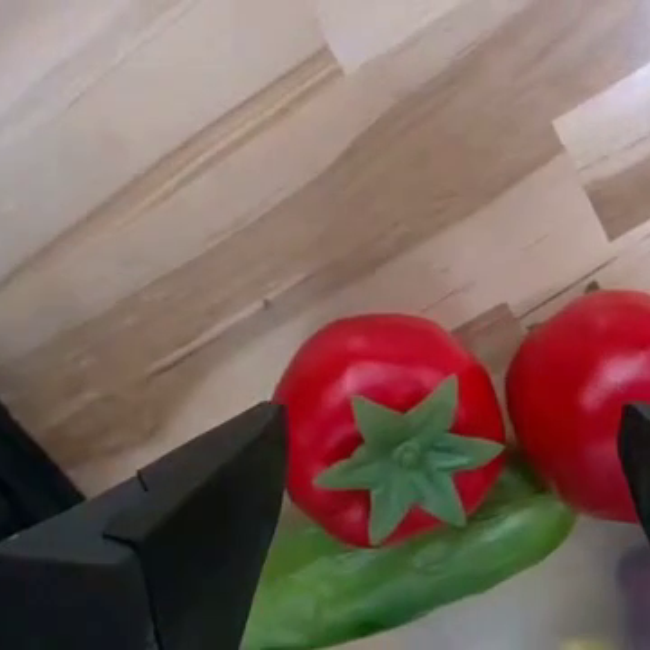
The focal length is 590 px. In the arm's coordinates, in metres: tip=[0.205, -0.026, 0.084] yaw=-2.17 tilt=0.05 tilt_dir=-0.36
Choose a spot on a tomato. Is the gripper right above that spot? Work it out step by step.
Tomato: pixel (390, 428)
Where the gripper would land: (446, 333)
Offset right in the image ≈ -0.014 m
Offset up in the image ≈ -0.018 m
Image right, in the arm's axes = (cos(yaw), sin(yaw)) = (cos(-2.17), sin(-2.17)) = (-0.564, -0.826)
Image up, in the arm's axes = (-sin(yaw), cos(yaw)) = (0.826, -0.564)
Move = offset right · image right + offset up · image up = -0.014 · (-0.564, -0.826) + (-0.018) · (0.826, -0.564) = (-0.007, 0.022) m
Goal = tip + move = (0.205, -0.026) + (-0.007, 0.022) = (0.198, -0.004) m
Distance to move = √((-0.007)² + 0.022²) = 0.023 m
Lined up (within 0.02 m)? 0.023 ≥ 0.02, so no
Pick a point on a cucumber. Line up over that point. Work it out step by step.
Cucumber: pixel (414, 560)
Where the gripper would land: (446, 333)
Offset right in the image ≈ -0.009 m
Offset up in the image ≈ -0.082 m
Image right, in the arm's axes = (cos(yaw), sin(yaw)) = (cos(-2.17), sin(-2.17)) = (-0.564, -0.826)
Image up, in the arm's axes = (-sin(yaw), cos(yaw)) = (0.826, -0.564)
Move = offset right · image right + offset up · image up = -0.009 · (-0.564, -0.826) + (-0.082) · (0.826, -0.564) = (-0.063, 0.054) m
Goal = tip + move = (0.205, -0.026) + (-0.063, 0.054) = (0.142, 0.028) m
Distance to move = √((-0.063)² + 0.054²) = 0.083 m
Lined up to begin with (within 0.02 m)? 0.083 ≥ 0.02, so no
